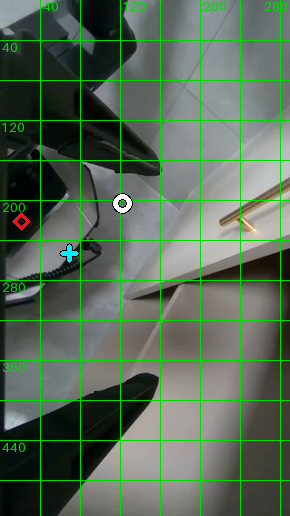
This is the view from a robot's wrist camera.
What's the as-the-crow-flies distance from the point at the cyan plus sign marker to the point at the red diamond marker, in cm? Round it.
15 cm
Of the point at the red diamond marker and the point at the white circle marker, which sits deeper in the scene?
the point at the white circle marker
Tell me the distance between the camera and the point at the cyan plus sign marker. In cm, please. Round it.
72 cm
